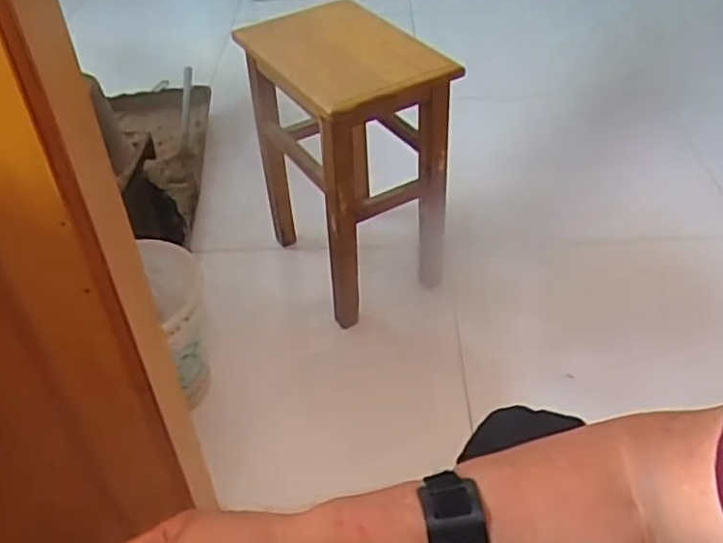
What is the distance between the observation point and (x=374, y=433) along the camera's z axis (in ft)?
4.233

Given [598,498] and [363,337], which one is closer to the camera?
[598,498]

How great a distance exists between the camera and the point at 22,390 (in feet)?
1.921

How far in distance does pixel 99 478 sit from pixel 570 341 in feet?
3.327

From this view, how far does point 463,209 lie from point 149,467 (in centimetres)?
79.0

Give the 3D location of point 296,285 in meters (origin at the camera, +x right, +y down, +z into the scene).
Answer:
(-0.124, 0.027, 1.300)

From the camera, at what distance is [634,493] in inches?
15.91

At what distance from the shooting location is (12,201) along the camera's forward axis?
449 millimetres

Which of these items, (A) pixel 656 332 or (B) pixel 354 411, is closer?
(B) pixel 354 411

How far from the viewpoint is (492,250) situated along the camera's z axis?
1.343 meters

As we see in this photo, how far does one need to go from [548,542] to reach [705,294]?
1.209 meters

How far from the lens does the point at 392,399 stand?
4.247 ft

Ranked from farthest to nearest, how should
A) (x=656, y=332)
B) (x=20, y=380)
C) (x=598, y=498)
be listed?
(x=656, y=332), (x=20, y=380), (x=598, y=498)

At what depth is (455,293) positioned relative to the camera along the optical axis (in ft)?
4.270

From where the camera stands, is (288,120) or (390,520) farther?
(288,120)

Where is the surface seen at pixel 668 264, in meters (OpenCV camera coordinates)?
(0.626, -0.014, 1.422)

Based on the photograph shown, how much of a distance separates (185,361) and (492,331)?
24.87 inches

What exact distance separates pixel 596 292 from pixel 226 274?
2.454ft

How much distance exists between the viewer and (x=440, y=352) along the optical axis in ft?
4.289

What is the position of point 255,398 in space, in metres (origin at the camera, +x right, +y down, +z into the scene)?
(-0.185, 0.222, 1.195)

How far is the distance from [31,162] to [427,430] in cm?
103.2

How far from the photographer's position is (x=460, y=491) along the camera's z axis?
1.383ft

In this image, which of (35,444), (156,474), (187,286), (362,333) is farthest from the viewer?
(362,333)
